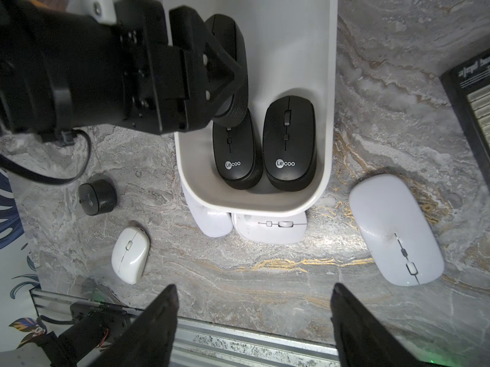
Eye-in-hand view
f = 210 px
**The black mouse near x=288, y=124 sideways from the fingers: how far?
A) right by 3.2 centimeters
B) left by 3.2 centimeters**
A

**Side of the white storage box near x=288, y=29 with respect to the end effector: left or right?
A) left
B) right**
B

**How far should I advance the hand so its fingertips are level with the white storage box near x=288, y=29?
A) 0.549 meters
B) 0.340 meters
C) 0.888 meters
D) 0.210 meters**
D

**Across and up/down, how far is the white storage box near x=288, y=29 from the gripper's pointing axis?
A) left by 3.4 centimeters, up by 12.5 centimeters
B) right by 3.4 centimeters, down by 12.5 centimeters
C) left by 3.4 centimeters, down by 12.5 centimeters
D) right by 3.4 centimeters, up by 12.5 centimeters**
D

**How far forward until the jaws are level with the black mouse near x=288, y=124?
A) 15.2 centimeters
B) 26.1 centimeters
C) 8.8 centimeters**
A

